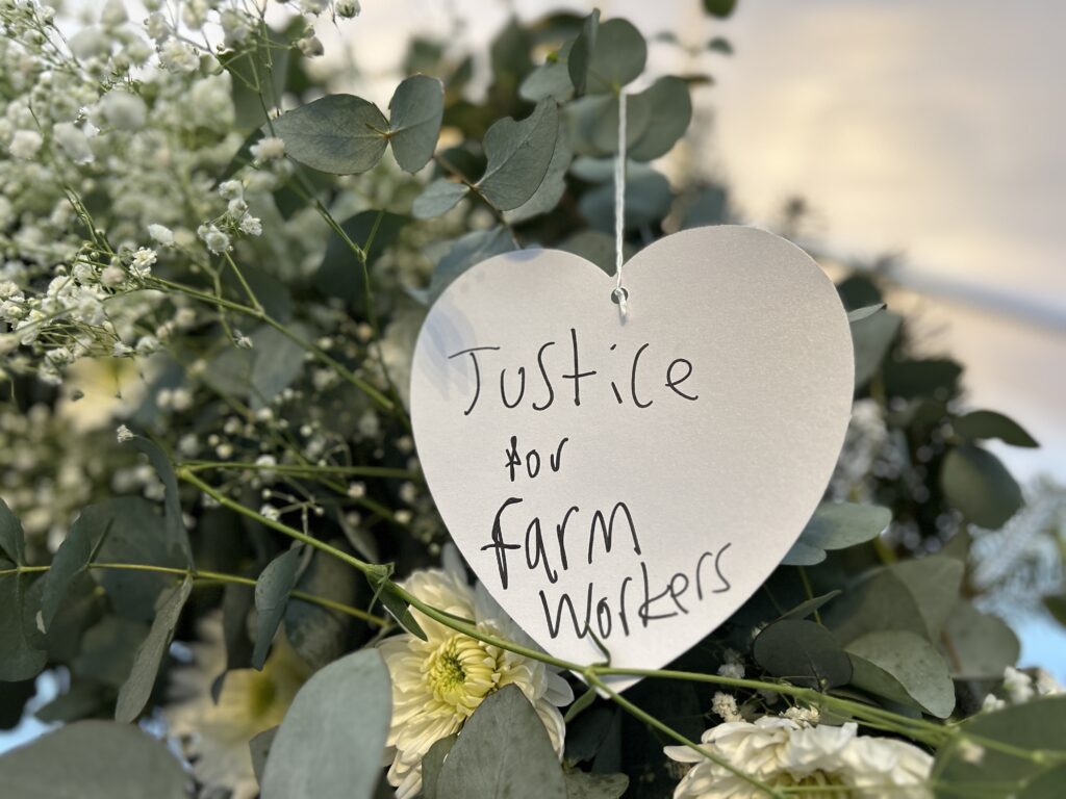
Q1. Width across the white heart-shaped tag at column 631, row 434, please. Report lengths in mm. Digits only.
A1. 112

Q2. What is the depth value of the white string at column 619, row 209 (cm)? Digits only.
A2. 35.1

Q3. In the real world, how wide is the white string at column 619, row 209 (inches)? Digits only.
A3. 0.1

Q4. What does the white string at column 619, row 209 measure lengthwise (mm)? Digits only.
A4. 59

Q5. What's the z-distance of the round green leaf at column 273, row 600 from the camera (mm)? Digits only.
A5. 316

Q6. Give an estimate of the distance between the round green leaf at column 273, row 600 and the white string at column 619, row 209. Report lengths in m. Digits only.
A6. 0.135

